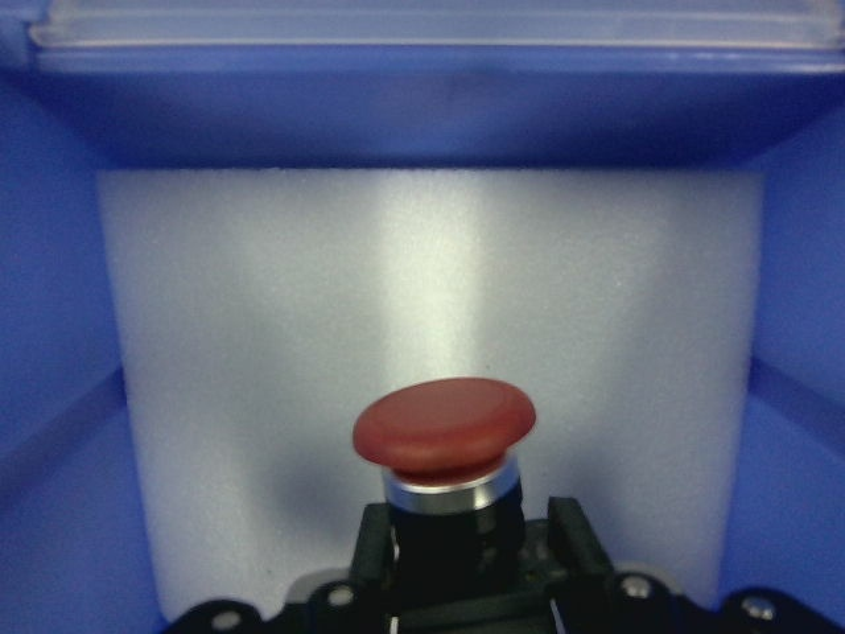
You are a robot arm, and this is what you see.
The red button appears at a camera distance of 13.2 cm.
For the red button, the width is 4.1 cm.
